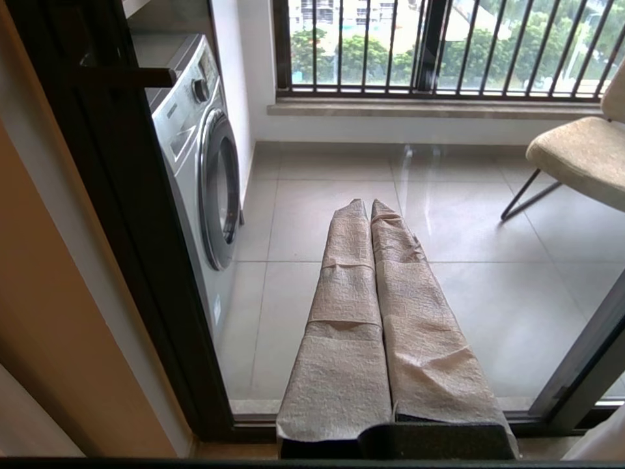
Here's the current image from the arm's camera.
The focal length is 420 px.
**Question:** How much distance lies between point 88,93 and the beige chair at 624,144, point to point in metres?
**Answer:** 1.96

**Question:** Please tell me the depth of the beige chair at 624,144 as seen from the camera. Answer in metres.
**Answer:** 1.69

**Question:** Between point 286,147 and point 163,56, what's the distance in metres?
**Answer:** 1.18

